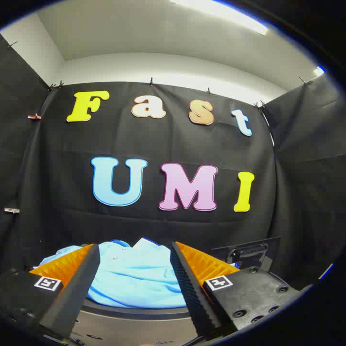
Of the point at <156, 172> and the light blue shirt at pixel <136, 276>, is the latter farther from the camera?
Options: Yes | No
No
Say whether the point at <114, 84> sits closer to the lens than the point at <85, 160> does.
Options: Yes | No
No
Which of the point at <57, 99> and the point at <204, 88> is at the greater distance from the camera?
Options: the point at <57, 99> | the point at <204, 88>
the point at <204, 88>
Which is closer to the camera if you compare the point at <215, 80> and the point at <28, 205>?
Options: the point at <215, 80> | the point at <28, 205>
the point at <28, 205>
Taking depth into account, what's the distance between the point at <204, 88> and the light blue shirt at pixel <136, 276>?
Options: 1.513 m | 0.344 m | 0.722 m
1.513 m
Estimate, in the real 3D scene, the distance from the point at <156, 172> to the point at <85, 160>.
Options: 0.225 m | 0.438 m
0.438 m
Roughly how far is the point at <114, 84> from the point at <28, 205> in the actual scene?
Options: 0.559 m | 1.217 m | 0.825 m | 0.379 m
1.217 m
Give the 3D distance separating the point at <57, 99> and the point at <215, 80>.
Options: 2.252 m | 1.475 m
1.475 m
